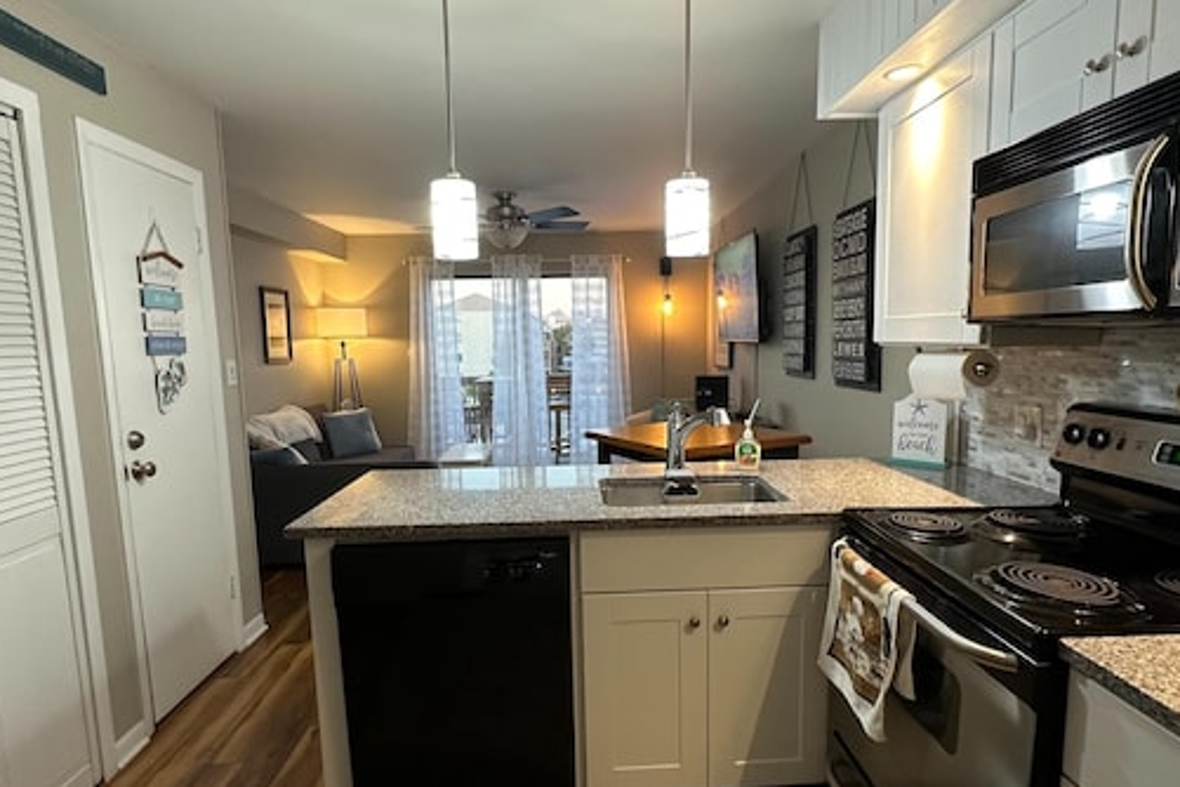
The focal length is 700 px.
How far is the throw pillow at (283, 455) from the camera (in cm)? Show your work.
Opposite edges: (250, 455), (305, 456)
True size ≈ 32.6 cm
Size in pixels = √((305 − 250)² + (456 − 455)²) = 55 px
Depth = focal length × true size / size in pixels = 700 × 32.6 / 55 = 414.9 cm
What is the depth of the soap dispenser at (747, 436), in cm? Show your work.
Opposite edges: (757, 397), (757, 469)
True size ≈ 25.1 cm
Size in pixels = 469 − 397 = 72 px
Depth = focal length × true size / size in pixels = 700 × 25.1 / 72 = 244.0 cm
